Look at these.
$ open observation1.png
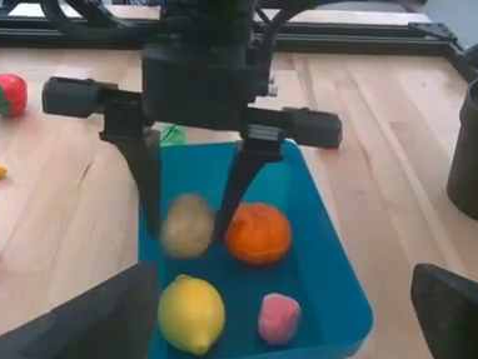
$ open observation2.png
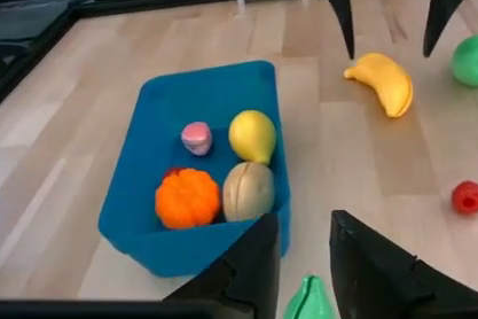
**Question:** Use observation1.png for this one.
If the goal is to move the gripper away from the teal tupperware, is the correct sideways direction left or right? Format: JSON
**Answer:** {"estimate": "left"}

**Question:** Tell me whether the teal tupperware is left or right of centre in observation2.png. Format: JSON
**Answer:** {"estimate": "left"}

